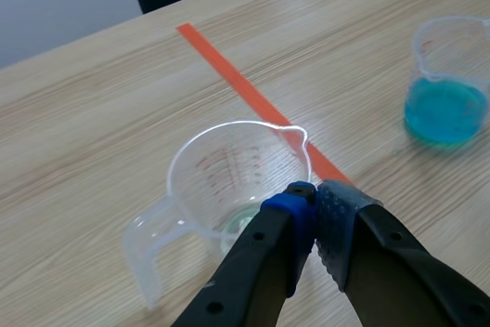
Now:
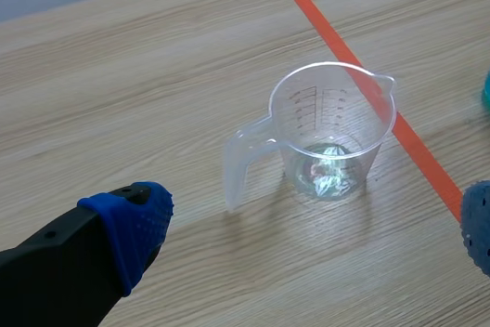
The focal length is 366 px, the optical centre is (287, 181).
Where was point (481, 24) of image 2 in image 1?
[390, 51]
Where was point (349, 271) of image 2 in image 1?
out of view
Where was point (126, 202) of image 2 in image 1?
on the gripper
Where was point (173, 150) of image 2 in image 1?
[77, 243]
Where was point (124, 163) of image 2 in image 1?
[18, 270]
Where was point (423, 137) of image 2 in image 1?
[353, 178]
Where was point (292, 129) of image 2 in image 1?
[209, 197]
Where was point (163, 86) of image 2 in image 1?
[62, 169]
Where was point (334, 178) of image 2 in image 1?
hidden
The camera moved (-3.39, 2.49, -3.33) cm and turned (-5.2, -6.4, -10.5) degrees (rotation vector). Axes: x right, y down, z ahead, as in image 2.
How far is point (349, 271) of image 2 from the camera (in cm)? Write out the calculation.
Match in image 1: out of view, so can't triangulate
Depth ≈ 29.6 cm
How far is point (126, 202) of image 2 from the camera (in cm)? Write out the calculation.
Match in image 1: it moves with the camera, so can't triangulate
Depth ≈ 9.1 cm
